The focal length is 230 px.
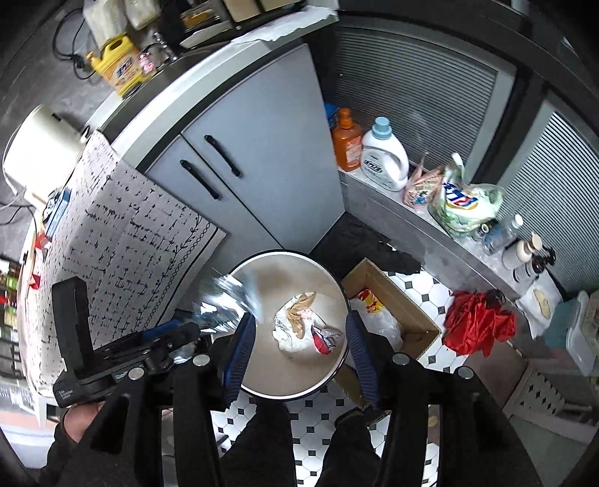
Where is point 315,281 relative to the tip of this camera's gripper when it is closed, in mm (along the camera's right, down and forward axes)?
(26, 5, 264)

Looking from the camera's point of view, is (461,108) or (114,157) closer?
(114,157)

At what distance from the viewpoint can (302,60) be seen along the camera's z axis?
1.161ft

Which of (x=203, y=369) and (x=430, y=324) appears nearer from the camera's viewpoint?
(x=203, y=369)

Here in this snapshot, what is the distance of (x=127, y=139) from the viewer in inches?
9.78

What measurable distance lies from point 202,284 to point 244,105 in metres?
0.440

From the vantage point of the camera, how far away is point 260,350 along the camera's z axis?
46.9 cm

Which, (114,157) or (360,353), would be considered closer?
(360,353)

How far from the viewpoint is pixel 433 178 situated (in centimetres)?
52.4

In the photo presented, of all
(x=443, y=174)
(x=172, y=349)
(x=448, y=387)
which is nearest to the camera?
(x=448, y=387)

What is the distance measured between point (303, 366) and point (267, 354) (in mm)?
84

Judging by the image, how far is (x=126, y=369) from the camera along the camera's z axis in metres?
0.125

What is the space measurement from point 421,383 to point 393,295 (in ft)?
1.935

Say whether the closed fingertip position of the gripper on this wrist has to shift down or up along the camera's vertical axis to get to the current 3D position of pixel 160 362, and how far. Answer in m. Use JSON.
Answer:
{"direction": "down", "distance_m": 0.051}

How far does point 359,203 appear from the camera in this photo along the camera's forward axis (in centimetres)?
88.5

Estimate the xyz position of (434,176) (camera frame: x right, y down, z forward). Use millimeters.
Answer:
(365, -217, 523)

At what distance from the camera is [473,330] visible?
625 mm

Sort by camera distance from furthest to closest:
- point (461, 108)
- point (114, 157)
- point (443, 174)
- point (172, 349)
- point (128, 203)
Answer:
point (443, 174) > point (461, 108) > point (128, 203) > point (114, 157) > point (172, 349)

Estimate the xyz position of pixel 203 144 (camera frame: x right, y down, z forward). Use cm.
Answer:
(-16.7, -19.6, 34.5)

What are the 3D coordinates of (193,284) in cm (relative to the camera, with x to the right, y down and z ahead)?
(-26.7, 7.1, 53.7)

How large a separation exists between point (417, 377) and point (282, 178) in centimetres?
56.2

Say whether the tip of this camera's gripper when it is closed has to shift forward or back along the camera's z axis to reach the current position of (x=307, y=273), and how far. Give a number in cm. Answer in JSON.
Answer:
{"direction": "forward", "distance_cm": 26.2}

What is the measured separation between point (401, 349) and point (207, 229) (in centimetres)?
71.7

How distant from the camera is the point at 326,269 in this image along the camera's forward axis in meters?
0.337

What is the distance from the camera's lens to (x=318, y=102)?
0.473 meters

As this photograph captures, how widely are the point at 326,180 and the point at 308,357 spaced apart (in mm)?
542

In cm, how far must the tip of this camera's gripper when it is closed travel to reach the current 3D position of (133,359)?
13.7
